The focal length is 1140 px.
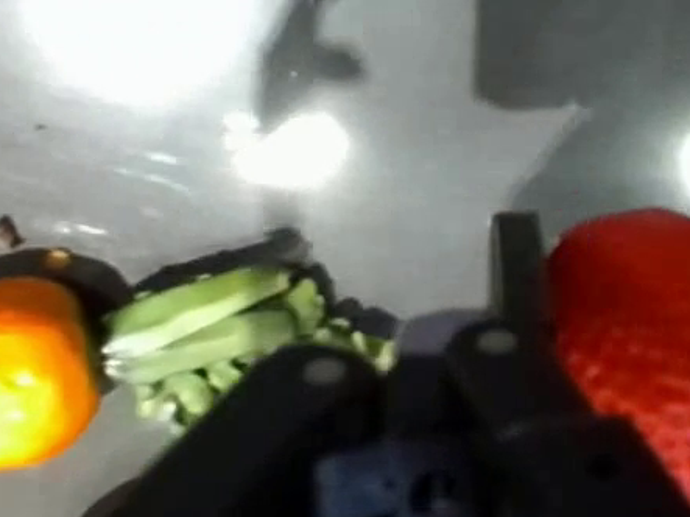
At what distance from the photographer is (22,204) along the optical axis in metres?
0.278

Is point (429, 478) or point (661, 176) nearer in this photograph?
point (429, 478)

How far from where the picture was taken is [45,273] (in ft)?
0.932

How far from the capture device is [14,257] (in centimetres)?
28.3

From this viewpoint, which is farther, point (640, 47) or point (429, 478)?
point (640, 47)

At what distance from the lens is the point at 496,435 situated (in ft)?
0.348

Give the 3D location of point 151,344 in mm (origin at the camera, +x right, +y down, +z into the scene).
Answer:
(-43, 19, 267)

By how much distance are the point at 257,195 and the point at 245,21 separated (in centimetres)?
4.1

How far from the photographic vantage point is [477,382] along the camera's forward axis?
0.119 m

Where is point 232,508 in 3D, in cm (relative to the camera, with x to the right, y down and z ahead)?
(-0.9, 2.1, 10.0)

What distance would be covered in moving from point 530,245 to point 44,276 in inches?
6.46

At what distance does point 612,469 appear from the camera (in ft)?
0.314

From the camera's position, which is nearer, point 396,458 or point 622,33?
point 396,458

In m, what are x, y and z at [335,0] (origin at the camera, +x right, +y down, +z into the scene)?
(-0.002, -0.058, 0.257)

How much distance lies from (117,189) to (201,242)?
0.023 metres

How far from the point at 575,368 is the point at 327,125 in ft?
0.440

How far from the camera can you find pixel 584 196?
27.0cm

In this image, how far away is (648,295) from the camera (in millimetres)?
148

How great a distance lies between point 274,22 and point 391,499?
16.3 cm

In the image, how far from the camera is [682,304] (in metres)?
0.146
